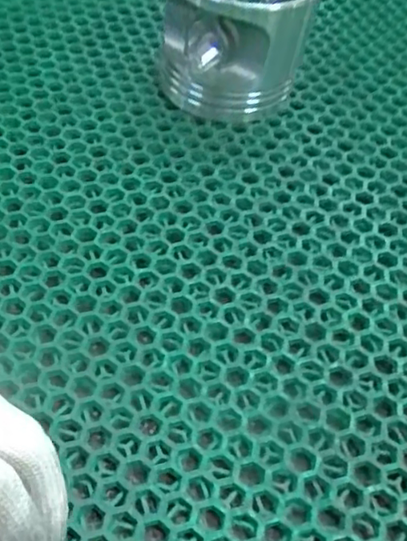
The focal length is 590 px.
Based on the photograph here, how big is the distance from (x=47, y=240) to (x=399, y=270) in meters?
0.17

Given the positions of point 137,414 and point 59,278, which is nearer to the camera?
point 137,414

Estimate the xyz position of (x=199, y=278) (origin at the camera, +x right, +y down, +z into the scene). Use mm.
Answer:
(-3, 5, 278)

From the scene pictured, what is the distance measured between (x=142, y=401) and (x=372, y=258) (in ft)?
0.44

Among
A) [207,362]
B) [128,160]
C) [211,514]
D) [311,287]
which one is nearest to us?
[211,514]

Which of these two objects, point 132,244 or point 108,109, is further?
point 108,109

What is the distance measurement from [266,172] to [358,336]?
0.366ft

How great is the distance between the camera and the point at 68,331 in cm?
25.0

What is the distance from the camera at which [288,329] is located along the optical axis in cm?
26.5

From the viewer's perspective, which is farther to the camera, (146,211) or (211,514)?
(146,211)

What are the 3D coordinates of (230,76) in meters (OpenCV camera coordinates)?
(0.013, -0.102, 0.339)

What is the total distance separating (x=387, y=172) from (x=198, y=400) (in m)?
0.18

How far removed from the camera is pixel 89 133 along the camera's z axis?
1.108 feet

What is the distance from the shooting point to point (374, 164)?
1.131 feet

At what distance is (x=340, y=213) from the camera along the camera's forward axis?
1.052 ft

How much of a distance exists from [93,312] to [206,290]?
53mm

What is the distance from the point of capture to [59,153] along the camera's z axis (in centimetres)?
32.4

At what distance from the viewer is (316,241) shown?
30.4cm

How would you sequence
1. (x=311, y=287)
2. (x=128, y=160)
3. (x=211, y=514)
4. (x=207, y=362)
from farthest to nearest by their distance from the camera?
(x=128, y=160) → (x=311, y=287) → (x=207, y=362) → (x=211, y=514)

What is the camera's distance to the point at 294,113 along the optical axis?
0.37 metres

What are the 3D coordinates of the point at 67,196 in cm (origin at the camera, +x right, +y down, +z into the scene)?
(-7.0, -3.7, 30.4)

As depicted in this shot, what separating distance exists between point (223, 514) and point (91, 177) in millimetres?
186

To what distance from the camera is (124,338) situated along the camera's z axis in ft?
0.83
